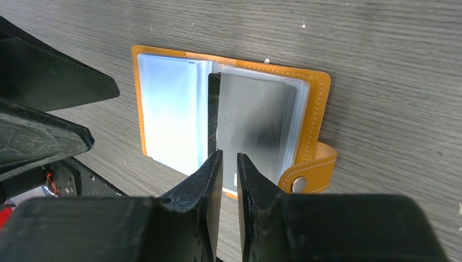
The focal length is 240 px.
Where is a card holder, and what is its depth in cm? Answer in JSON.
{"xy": [305, 177], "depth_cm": 12.2}
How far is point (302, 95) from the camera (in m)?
0.134
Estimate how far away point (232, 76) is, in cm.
15.0
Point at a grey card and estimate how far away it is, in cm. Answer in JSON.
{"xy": [257, 101], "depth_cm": 14.7}
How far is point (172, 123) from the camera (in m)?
0.192
